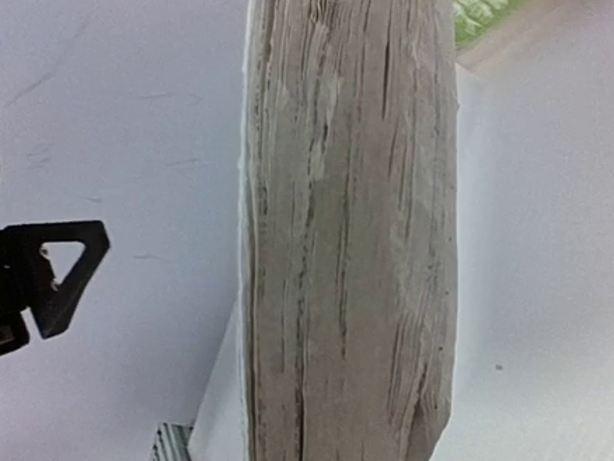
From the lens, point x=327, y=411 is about 63 mm away.
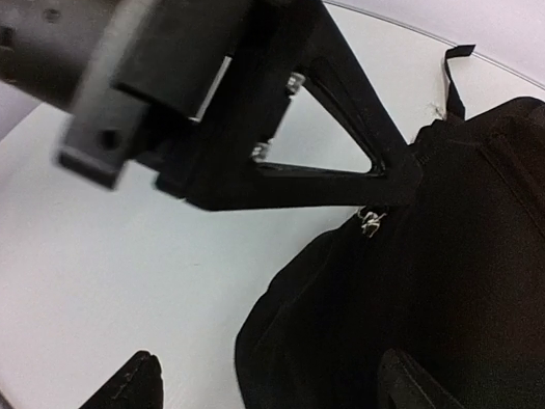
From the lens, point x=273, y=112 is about 93 mm away.
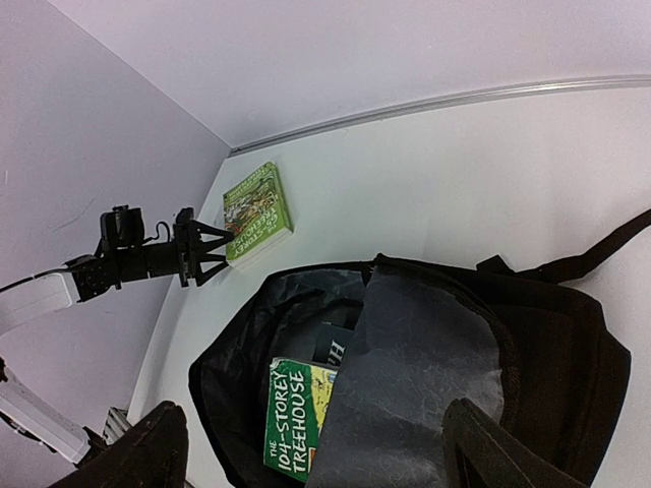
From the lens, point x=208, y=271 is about 602 mm away.
